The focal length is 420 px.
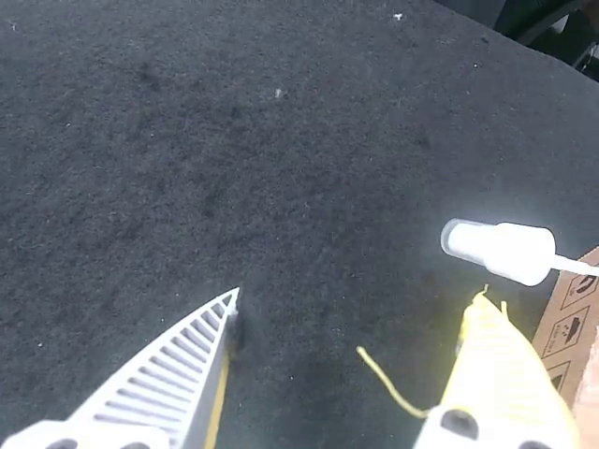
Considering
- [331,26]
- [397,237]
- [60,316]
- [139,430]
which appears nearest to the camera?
[139,430]

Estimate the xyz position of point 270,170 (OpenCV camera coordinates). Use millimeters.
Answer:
(-11, -28, 250)

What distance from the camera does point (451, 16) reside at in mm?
377

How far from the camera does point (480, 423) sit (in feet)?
0.237

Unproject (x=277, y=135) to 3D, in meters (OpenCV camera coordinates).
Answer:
(-0.008, -0.052, 0.265)

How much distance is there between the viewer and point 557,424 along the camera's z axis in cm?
7.5

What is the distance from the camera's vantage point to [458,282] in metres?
0.232

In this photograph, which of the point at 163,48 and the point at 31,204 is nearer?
the point at 31,204

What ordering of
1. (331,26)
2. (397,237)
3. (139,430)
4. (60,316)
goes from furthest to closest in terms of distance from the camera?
1. (331,26)
2. (397,237)
3. (60,316)
4. (139,430)

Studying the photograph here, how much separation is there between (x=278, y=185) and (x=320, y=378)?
0.107 metres

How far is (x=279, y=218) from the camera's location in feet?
0.765

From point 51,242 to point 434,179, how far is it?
0.716 feet

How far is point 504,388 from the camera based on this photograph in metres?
0.085

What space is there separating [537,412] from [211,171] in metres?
0.197

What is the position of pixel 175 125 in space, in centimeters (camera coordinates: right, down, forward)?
(-6.8, -5.6, 25.5)

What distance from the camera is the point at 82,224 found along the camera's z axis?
212 mm

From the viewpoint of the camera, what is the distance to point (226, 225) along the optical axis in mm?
225

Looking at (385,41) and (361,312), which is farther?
(385,41)

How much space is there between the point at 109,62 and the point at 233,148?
3.99 inches

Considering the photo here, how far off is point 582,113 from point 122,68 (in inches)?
13.49

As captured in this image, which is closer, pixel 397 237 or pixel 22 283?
pixel 22 283

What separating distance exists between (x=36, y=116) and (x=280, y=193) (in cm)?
14.3

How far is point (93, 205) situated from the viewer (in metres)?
0.218
